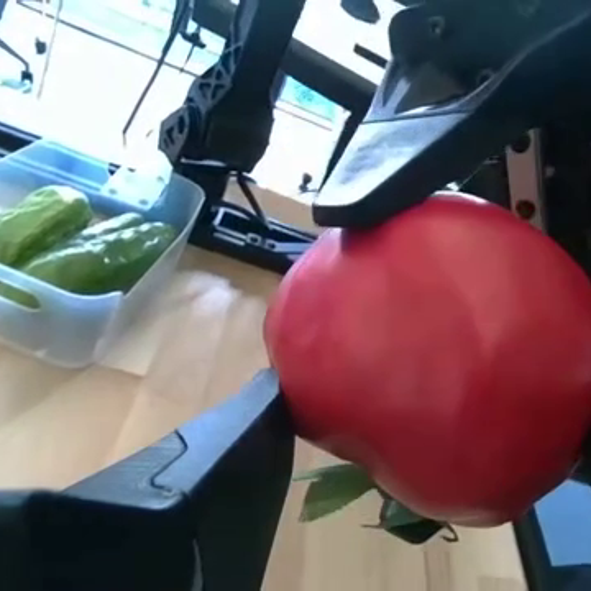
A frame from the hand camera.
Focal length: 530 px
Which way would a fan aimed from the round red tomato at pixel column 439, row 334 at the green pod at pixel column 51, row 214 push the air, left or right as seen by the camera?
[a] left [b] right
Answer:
a
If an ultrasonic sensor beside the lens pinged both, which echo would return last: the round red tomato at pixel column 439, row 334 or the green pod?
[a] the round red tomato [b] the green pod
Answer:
b
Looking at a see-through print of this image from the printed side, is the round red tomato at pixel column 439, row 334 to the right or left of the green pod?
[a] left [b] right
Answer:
b
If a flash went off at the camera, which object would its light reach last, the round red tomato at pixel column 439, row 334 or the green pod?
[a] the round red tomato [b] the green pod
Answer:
b
